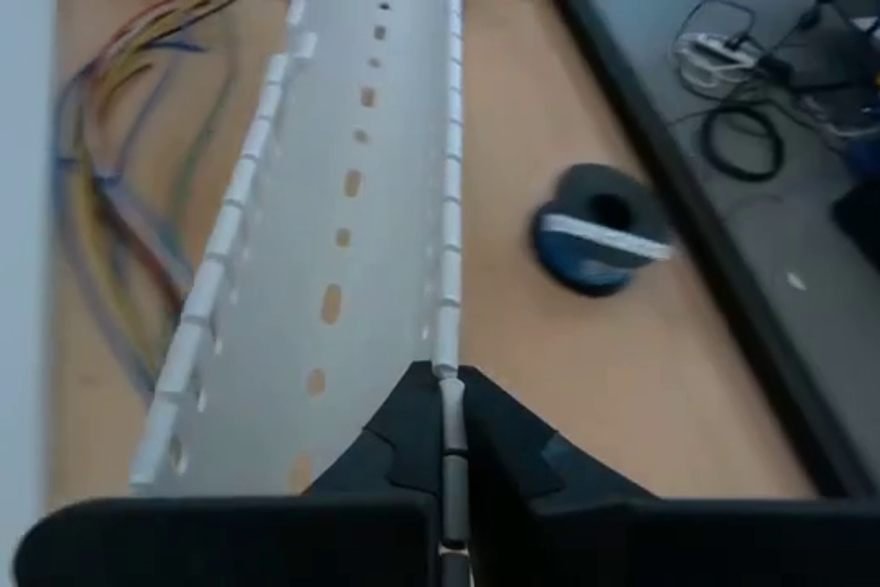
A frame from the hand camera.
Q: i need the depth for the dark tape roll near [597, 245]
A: 27.3 centimeters.
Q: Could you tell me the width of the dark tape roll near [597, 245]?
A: 7.4 centimeters.
